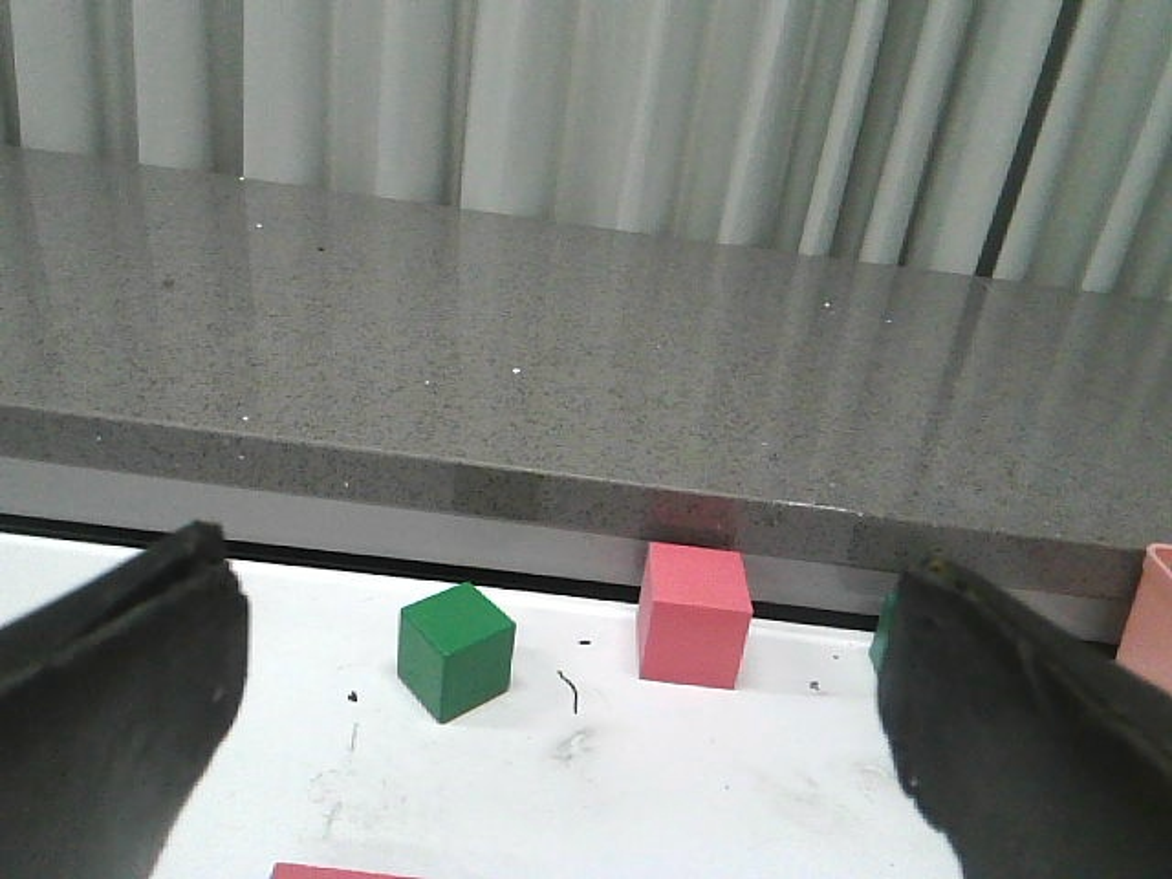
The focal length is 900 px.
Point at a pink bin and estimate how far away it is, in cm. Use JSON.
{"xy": [1145, 649], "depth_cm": 55.9}
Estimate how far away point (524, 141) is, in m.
1.093
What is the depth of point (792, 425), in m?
0.679
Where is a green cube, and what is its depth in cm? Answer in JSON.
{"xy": [458, 636], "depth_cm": 49.2}
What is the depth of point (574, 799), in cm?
46.6
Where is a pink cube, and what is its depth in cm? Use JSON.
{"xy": [693, 599], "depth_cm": 52.8}
